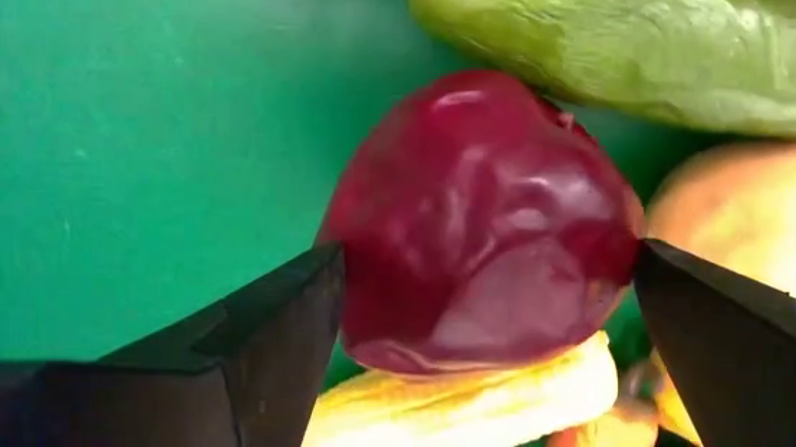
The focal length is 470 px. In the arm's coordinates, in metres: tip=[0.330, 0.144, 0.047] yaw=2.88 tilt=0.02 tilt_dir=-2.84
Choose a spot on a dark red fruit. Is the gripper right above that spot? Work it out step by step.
Dark red fruit: at (482, 246)
Spot straight below the gripper: (501, 265)
Error right in the image ≈ -0.006 m
Error up in the image ≈ 0.014 m
Image right, in the arm's axes = (cos(yaw), sin(yaw)) = (cos(2.88), sin(2.88)) = (-0.966, 0.259)
Image up, in the arm's axes = (-sin(yaw), cos(yaw)) = (-0.259, -0.966)
Move = error right × image right + error up × image up = -0.006 × (-0.966, 0.259) + 0.014 × (-0.259, -0.966) = (0.002, -0.015) m
Target = tip + move = (0.330, 0.144) + (0.002, -0.015) = (0.332, 0.129) m
Distance to move = √(0.002² + (-0.015)²) = 0.015 m
Lined up (within 0.02 m)? 0.015 < 0.02, so yes
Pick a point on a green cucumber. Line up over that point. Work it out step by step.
Green cucumber: at (661, 38)
Spot straight below the gripper: (501, 265)
Error right in the image ≈ 0.038 m
Error up in the image ≈ 0.050 m
Image right, in the arm's axes = (cos(yaw), sin(yaw)) = (cos(2.88), sin(2.88)) = (-0.966, 0.259)
Image up, in the arm's axes = (-sin(yaw), cos(yaw)) = (-0.259, -0.966)
Move = error right × image right + error up × image up = 0.038 × (-0.966, 0.259) + 0.050 × (-0.259, -0.966) = (-0.050, -0.038) m
Target = tip + move = (0.330, 0.144) + (-0.050, -0.038) = (0.280, 0.106) m
Distance to move = √((-0.050)² + (-0.038)²) = 0.063 m
Lined up to begin with (within 0.02 m)? 0.063 ≥ 0.02, so no
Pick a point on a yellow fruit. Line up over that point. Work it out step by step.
Yellow fruit: at (460, 397)
Spot straight below the gripper: (501, 265)
Error right in the image ≈ -0.009 m
Error up in the image ≈ -0.062 m
Image right, in the arm's axes = (cos(yaw), sin(yaw)) = (cos(2.88), sin(2.88)) = (-0.966, 0.259)
Image up, in the arm's axes = (-sin(yaw), cos(yaw)) = (-0.259, -0.966)
Move = error right × image right + error up × image up = -0.009 × (-0.966, 0.259) + (-0.062) × (-0.259, -0.966) = (0.025, 0.058) m
Target = tip + move = (0.330, 0.144) + (0.025, 0.058) = (0.355, 0.202) m
Distance to move = √(0.025² + 0.058²) = 0.063 m
Lined up to begin with (within 0.02 m)? 0.063 ≥ 0.02, so no
